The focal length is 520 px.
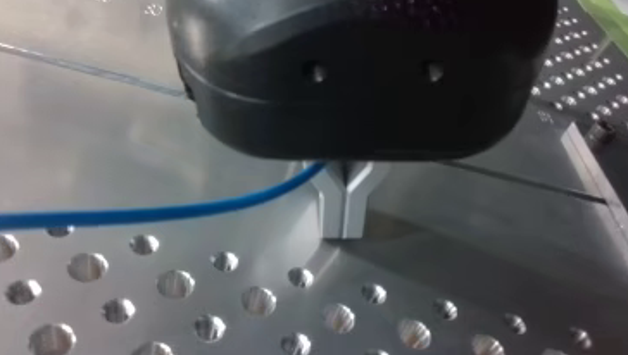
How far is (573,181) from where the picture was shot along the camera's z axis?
209 millimetres

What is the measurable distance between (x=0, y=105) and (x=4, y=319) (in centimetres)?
7.4

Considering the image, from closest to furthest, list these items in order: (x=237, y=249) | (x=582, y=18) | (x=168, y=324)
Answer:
(x=168, y=324) < (x=237, y=249) < (x=582, y=18)

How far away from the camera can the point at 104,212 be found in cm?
13.2

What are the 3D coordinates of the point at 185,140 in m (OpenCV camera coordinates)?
(-0.040, -0.012, 0.163)

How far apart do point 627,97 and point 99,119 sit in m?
0.272

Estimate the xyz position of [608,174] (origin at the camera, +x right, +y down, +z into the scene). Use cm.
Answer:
(11.7, -0.1, 21.1)

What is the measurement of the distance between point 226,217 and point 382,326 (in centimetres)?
5.0

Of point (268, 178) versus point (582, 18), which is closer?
point (268, 178)

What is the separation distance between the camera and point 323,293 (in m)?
0.132

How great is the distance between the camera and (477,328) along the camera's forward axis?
138mm

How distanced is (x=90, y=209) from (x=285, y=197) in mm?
54

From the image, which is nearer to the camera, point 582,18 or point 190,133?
point 190,133

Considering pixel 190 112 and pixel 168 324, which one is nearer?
pixel 168 324

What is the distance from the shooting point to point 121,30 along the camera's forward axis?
0.664 feet

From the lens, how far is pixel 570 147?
22.9 cm

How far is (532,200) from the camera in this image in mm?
191

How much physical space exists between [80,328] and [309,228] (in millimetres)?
65

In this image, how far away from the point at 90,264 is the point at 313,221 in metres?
0.061

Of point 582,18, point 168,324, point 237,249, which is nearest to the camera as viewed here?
point 168,324

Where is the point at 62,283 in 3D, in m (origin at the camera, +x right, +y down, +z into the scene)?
(-0.055, 0.023, 0.114)

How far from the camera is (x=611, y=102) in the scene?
0.281 meters

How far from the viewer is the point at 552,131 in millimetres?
237
